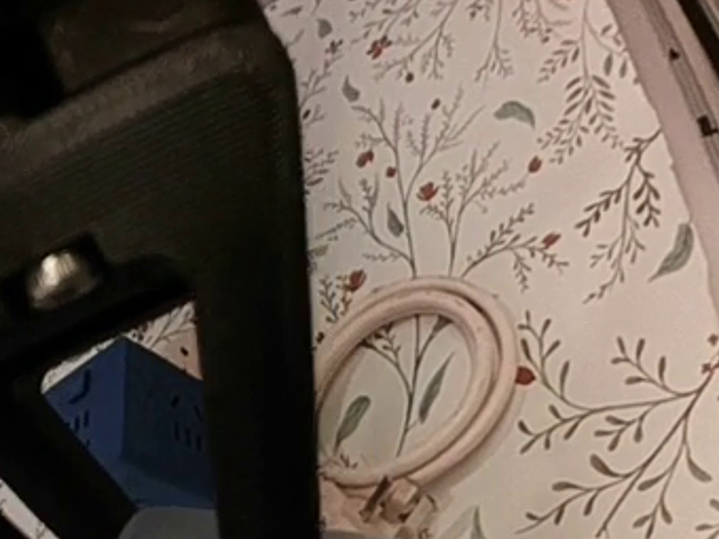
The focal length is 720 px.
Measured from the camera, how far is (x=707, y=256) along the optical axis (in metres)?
0.250

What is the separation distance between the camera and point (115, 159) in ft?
0.169

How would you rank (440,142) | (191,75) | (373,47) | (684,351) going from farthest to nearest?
(373,47) > (440,142) > (684,351) > (191,75)

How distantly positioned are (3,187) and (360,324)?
279mm

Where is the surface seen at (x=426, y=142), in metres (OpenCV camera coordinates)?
(0.035, -0.066, 0.374)

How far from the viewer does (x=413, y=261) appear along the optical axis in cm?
33.6

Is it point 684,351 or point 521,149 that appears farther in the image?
point 521,149

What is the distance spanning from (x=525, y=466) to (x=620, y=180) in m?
0.125

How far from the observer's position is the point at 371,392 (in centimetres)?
30.8

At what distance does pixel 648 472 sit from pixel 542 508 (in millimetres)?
39

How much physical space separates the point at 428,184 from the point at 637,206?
0.111 metres

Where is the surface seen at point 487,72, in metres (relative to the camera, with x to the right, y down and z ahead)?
(0.070, -0.105, 0.376)

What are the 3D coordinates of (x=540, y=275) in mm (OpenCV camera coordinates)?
(74, 2, 290)

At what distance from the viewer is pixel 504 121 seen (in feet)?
1.145

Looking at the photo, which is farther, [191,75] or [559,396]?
[559,396]

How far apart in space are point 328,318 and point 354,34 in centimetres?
22.6

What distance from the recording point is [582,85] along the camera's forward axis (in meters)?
0.331

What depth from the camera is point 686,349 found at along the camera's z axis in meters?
0.237

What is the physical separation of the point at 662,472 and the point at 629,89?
0.580 ft

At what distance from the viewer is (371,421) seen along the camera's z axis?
29.9 cm

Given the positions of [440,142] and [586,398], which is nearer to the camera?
[586,398]

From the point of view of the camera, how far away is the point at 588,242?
0.284 meters

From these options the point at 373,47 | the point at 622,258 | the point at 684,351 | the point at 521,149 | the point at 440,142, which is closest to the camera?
the point at 684,351
